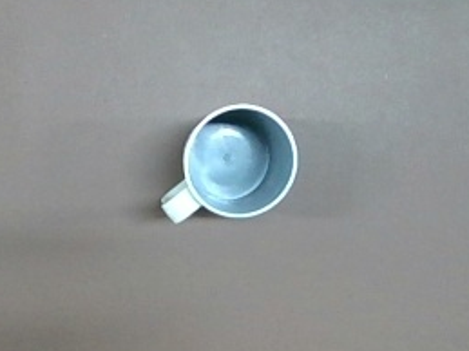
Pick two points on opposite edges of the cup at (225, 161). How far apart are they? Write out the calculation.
Actual span ≈ 9.8 cm
Opposite edges: (184, 165), (297, 156)
Apparent span = √((297 - 184)² + (165 - 156)²) = 113 px
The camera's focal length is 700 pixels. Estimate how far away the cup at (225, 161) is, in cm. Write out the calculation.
Distance = focal length × actual span / apparent span = 700 × 9.8 / 113 = 60.7 cm
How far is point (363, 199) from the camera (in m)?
0.605
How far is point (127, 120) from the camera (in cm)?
59.5
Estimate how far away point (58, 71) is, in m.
0.588
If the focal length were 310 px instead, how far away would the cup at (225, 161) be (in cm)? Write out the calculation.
Distance = focal length × actual span / apparent span = 310 × 9.8 / 113 = 26.9 cm
